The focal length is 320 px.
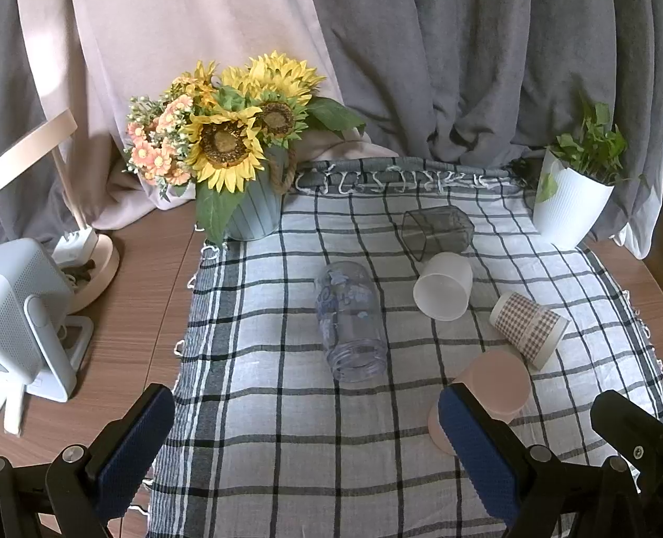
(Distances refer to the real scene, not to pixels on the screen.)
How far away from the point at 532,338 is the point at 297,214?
404 mm

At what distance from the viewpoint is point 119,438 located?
65mm

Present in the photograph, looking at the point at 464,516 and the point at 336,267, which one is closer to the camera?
the point at 464,516

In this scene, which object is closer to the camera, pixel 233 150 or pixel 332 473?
pixel 332 473

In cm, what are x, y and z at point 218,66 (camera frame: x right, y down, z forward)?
(-16.8, -32.3, 41.2)

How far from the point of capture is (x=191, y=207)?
58.6cm

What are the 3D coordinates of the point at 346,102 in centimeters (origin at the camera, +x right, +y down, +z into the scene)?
(3.4, -31.6, 55.5)

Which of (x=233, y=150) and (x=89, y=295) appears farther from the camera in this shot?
(x=89, y=295)

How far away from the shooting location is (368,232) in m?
0.50

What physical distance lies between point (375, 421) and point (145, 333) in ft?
1.04

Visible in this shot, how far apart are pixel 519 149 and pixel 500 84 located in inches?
8.94

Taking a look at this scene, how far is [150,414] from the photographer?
0.08 meters

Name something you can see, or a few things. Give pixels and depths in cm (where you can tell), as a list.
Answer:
- dark glass (439, 230)
- pink cup (494, 384): 21.5 cm
- checked paper cup (528, 324): 31.2 cm
- sunflower pot (252, 211): 45.1 cm
- clear glass (351, 324)
- white cup (444, 287): 35.5 cm

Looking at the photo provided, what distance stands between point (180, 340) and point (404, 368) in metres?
0.28

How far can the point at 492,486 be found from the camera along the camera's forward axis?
0.06m

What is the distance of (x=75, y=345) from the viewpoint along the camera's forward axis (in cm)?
34.3

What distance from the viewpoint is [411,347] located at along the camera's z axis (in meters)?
0.36

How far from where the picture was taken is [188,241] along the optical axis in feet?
1.68
